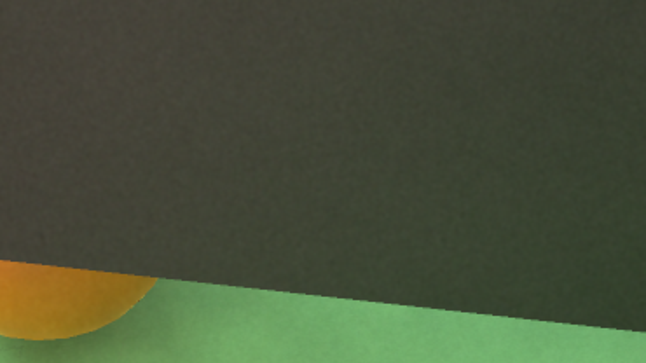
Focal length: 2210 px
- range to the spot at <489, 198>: 0.40 m
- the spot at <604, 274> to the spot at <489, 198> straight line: 0.03 m
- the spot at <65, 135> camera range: 0.40 m
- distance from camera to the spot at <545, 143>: 0.39 m
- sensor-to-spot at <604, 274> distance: 0.41 m
